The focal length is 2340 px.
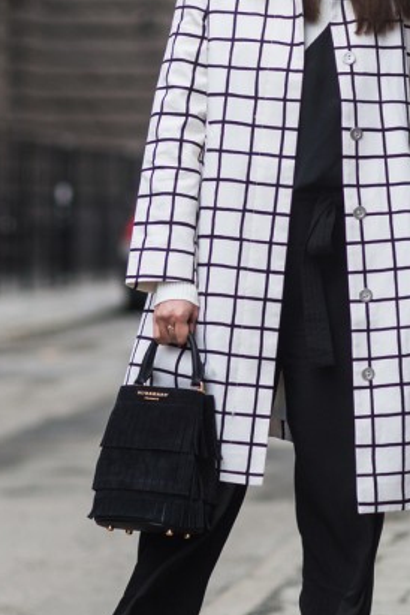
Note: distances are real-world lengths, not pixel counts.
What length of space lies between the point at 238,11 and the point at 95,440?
8174 mm

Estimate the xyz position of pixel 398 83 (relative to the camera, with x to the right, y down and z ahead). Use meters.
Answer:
(0.37, -0.43, 4.48)

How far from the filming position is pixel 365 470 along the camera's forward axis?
4.36m

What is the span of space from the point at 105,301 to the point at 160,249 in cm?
2252

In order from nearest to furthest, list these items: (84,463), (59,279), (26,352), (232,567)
(232,567), (84,463), (26,352), (59,279)

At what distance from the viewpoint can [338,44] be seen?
4.45 m

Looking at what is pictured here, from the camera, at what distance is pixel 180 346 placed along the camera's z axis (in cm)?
432

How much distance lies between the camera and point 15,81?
36825 millimetres

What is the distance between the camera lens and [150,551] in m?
4.40

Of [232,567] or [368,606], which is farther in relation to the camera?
[232,567]

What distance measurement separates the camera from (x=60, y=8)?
122ft

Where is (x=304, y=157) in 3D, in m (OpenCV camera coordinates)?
(0.19, -0.28, 4.41)

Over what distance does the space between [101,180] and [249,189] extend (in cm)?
2967

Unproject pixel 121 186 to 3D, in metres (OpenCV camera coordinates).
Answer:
(-1.25, -1.81, 35.14)

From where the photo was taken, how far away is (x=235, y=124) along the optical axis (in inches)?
173

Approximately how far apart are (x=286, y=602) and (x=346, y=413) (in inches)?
108

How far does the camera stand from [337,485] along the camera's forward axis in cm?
441

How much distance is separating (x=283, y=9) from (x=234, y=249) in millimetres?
480

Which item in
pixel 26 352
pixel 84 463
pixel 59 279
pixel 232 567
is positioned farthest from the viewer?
pixel 59 279

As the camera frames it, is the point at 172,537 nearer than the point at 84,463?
Yes

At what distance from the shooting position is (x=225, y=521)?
439 centimetres

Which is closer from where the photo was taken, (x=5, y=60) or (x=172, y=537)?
(x=172, y=537)

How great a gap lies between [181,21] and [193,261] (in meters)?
0.47
